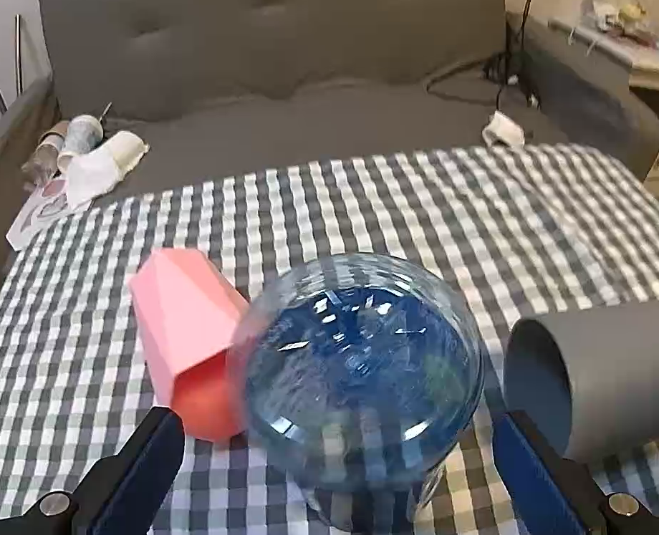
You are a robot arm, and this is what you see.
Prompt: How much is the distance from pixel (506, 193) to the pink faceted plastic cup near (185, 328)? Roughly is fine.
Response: 26 cm.

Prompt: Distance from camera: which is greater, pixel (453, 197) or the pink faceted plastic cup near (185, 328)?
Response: Pixel (453, 197).

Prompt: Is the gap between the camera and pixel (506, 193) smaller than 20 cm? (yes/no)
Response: No.

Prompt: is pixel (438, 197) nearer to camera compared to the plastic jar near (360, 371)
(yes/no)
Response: No.

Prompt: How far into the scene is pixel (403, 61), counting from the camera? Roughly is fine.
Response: 98 cm.

